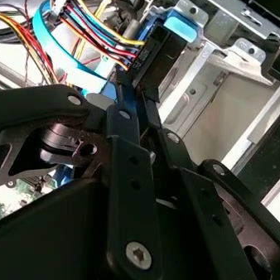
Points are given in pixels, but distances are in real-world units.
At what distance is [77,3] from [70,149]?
86mm

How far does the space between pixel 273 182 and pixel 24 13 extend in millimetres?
257

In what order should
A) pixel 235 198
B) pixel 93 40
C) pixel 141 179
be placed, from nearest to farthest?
pixel 141 179 → pixel 235 198 → pixel 93 40

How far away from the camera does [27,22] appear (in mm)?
256

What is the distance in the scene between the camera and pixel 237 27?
170 millimetres

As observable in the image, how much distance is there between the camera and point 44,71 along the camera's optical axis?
0.253 m

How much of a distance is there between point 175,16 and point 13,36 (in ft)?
0.527

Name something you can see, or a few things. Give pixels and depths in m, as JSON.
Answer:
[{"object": "blue rail", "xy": [181, 26], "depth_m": 0.162}]

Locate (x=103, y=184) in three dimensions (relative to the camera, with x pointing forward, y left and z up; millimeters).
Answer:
(88, 10, -12)

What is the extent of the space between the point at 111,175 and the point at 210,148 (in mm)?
187

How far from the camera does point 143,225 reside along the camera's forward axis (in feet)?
0.242

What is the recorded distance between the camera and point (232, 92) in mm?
276

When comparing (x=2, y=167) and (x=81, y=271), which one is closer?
(x=81, y=271)

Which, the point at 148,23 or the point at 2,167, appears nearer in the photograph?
the point at 2,167

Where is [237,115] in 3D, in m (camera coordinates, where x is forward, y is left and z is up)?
(0.242, -0.070, 0.018)

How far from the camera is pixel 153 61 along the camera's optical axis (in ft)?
0.576

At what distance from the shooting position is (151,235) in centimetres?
7.2

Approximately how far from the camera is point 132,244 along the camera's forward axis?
6.7 centimetres
